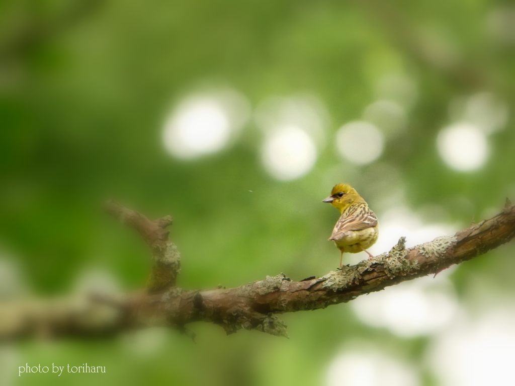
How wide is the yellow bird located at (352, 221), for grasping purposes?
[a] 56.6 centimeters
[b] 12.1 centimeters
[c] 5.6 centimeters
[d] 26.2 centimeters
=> c
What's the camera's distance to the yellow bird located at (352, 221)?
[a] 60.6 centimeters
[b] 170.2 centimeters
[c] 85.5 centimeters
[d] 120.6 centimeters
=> c
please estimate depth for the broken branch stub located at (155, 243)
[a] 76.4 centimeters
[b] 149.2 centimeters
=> a
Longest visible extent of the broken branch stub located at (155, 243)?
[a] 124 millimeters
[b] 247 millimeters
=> a
